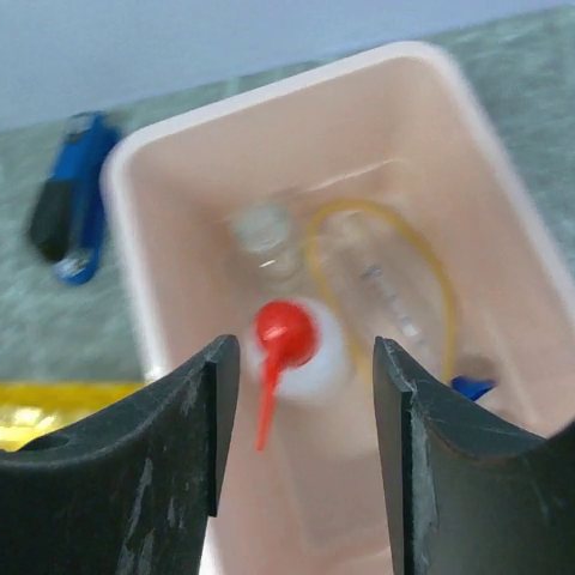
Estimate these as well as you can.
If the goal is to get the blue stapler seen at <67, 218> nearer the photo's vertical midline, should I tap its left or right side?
left
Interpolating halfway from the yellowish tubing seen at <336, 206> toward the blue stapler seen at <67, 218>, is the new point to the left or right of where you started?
left
